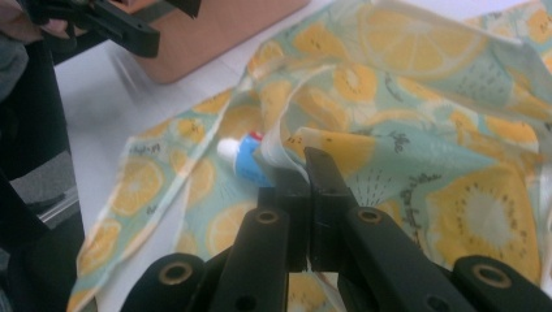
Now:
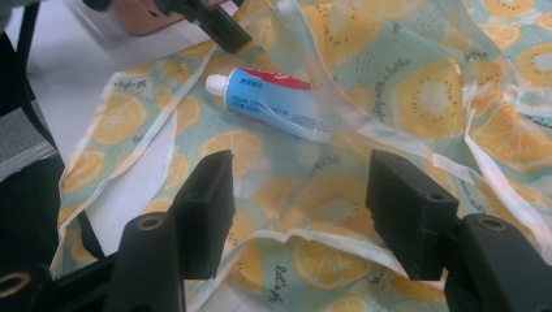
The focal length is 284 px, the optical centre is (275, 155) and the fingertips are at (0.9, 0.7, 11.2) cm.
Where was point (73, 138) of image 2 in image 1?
[96, 205]
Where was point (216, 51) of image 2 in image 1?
[230, 106]
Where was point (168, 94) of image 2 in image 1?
[183, 156]
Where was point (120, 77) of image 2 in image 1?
[134, 142]
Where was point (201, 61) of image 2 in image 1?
[215, 118]
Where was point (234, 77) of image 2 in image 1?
[244, 145]
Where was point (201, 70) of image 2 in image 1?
[215, 128]
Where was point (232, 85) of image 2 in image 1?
[241, 155]
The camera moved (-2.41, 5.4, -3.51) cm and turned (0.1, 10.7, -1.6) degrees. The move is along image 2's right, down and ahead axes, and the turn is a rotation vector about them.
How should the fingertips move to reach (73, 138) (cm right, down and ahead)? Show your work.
Same point in image 1: (96, 205)
Lens distortion: small
Without the rotation = (96, 205) rotated by (-0.1, -10.7, 1.6) degrees = (9, 207)
Shift in y = 207 - 138 = 69 px
Pixels from centre = 207 - 155 = 52 px
Depth = (focal length * move down - pixels from centre * move ahead) / shift = (284 * 5.4 - 52 * (-3.51)) / 69 = (1533.6 - (-182.52)) / 69 = 1716.12 / 69 = 24.9 cm
Right of the camera: about -17.9 cm
Down from the camera: about -1.5 cm
Offset = (right, down, depth) - fingertips = (-17.9, -1.5, 24.9) - (0.9, 0.7, 11.2) = (-18.8, -2.2, 13.7) cm
Would closing now pinch that exact spot? no
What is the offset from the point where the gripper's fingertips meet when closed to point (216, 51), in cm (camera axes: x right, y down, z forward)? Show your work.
Same point in image 1: (230, 106)
Lens distortion: small
Without the rotation = (230, 106) rotated by (-0.1, -10.7, 1.6) degrees = (175, 102)
Shift in y = 102 - 51 = 51 px
Pixels from centre = 102 - 155 = -53 px
Depth = (focal length * move down - pixels from centre * move ahead) / shift = (284 * 5.4 - (-53) * (-3.51)) / 51 = (1533.6 - 186.03) / 51 = 1347.57 / 51 = 26.4 cm
Right of the camera = (x - centre x) * depth / focal length = (216 - 275) * 26.4 / 284 = -5.5 cm
Down from the camera = (y - centre y) * depth / focal length = (51 - 155) * 26.4 / 284 = -9.7 cm
Offset = (right, down, depth) - fingertips = (-5.5, -9.7, 26.4) - (0.9, 0.7, 11.2) = (-6.4, -10.4, 15.2) cm
Would closing now pinch that exact spot? no
